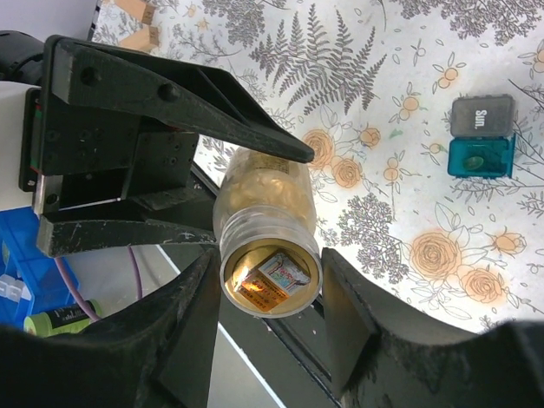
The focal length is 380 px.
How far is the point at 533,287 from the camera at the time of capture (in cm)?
27.0

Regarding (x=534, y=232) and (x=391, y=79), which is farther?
(x=391, y=79)

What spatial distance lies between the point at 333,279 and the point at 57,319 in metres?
0.645

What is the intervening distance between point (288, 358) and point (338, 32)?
0.337 metres

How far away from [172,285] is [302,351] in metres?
0.333

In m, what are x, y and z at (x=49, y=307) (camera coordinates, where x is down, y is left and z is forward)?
(0.186, 0.401, 0.668)

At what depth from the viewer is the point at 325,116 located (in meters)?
0.364

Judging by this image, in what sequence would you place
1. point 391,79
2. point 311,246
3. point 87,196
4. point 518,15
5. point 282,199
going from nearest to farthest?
point 311,246, point 282,199, point 87,196, point 518,15, point 391,79

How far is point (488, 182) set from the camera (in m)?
0.283

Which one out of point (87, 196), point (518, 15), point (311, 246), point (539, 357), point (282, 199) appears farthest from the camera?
point (518, 15)

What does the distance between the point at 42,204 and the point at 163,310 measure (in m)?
0.131

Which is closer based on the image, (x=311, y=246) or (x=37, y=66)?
(x=311, y=246)

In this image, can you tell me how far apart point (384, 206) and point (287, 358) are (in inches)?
7.95

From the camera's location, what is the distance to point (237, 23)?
16.73 inches

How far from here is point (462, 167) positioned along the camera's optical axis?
0.901ft

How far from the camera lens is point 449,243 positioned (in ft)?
0.994

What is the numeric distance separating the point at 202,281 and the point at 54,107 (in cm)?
10.8

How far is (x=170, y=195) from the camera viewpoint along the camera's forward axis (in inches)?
9.13

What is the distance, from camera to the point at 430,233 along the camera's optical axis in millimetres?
312

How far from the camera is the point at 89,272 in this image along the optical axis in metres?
0.677

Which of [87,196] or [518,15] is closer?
[87,196]

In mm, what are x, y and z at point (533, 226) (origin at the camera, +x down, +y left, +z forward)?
(16, -188, 268)

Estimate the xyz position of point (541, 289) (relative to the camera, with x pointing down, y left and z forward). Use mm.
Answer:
(62, -195, 267)
